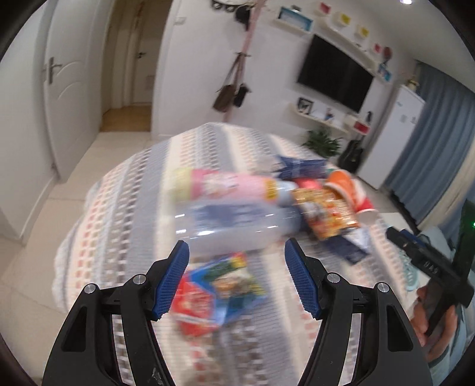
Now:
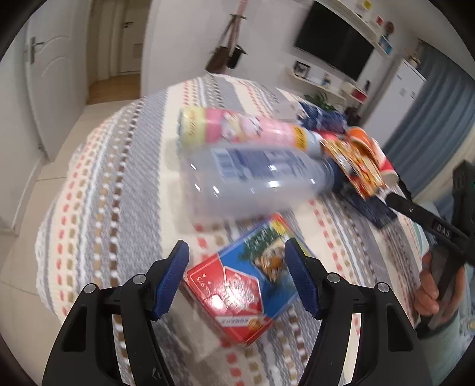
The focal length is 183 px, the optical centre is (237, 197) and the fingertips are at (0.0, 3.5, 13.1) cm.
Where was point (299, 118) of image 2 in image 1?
[276, 170]
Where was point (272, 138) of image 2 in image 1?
[245, 192]
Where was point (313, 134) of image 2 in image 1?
[285, 185]
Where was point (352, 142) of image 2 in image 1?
[326, 188]
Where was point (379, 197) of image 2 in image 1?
[348, 238]
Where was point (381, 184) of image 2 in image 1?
[352, 224]
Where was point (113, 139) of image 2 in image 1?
[124, 185]
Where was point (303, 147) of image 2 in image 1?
[273, 197]
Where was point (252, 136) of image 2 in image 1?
[227, 192]
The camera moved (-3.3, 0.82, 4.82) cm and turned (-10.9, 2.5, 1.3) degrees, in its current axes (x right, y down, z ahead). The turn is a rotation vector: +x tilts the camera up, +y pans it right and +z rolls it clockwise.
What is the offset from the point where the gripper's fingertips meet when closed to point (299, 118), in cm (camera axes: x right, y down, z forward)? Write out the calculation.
In image 1: (276, 170)
Lens distortion: too large to triangulate
Depth by eye ~ 20.2 cm
Right of the camera ~ 7.6 cm
Down from the camera ~ -9.8 cm
Offset = (right, down, depth) - fingertips = (7.6, -9.8, 20.2) - (0.0, 3.5, 13.1) = (7.6, -13.3, 7.1) cm
Would the fingertips close on that exact spot? no
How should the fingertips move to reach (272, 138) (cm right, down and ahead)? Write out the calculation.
In image 1: (245, 192)
Lens distortion: too large to triangulate
Depth by eye ~ 14.9 cm
Right of the camera ~ 3.0 cm
Down from the camera ~ -5.1 cm
Offset = (right, down, depth) - fingertips = (3.0, -5.1, 14.9) - (0.0, 3.5, 13.1) = (3.0, -8.6, 1.8) cm
Would the fingertips close on that exact spot? no
